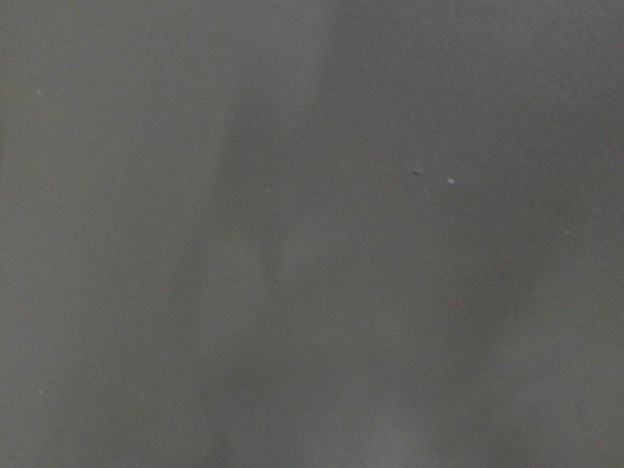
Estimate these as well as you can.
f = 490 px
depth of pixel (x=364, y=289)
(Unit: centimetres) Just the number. 24.1
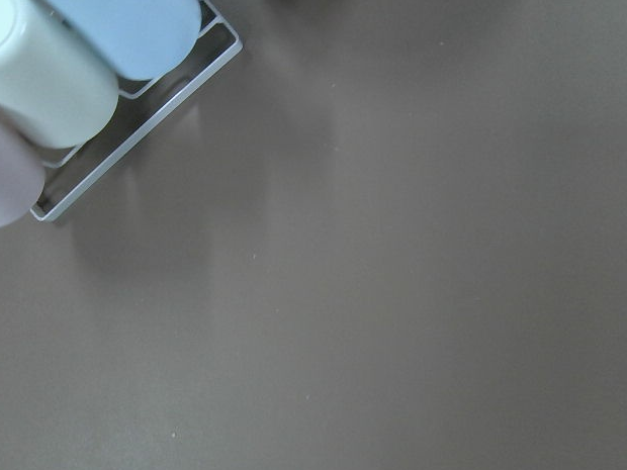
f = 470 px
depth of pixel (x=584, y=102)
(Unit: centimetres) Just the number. 36.3
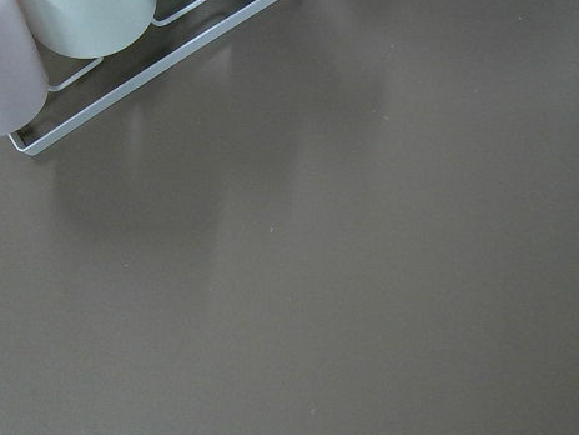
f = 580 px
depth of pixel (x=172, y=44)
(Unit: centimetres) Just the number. 41.3
